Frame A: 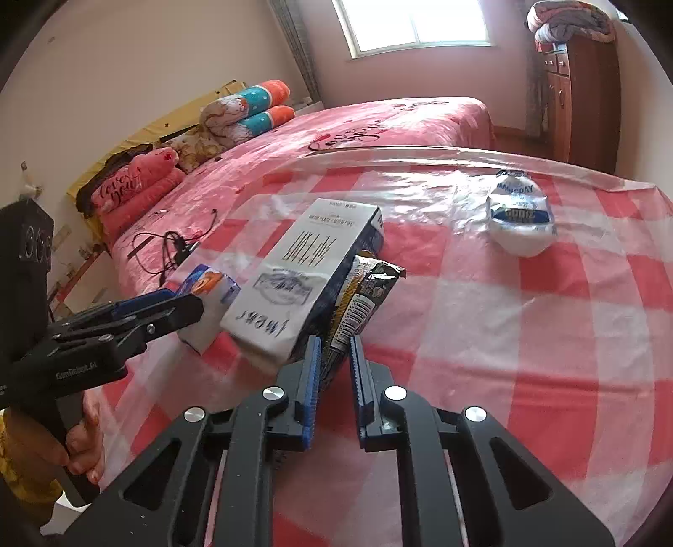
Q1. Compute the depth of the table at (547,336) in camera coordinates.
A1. 108 mm

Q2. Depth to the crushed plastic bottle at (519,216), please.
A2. 148 mm

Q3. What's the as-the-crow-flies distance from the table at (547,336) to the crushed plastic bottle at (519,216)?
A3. 87 mm

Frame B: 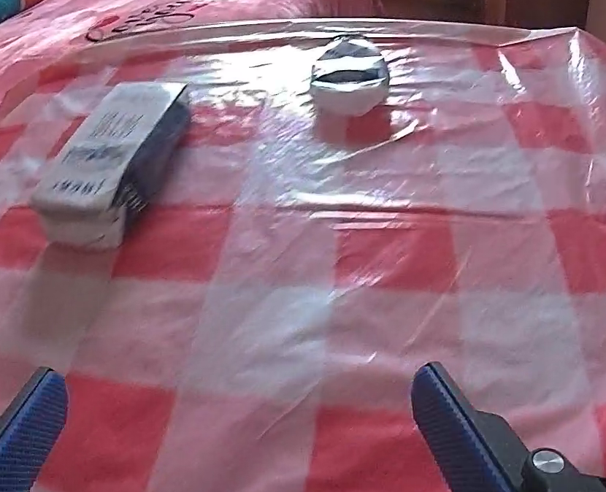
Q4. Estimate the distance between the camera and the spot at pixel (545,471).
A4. 68 mm

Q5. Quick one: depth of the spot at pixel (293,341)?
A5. 183 mm

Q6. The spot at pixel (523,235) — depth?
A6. 210 mm

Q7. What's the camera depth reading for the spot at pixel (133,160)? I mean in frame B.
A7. 232 mm

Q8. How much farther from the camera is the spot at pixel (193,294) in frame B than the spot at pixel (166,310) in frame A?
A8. 79 mm

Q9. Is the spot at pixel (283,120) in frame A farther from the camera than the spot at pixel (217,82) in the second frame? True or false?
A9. true

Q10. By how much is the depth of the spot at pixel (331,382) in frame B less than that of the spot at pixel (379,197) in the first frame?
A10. 78 mm

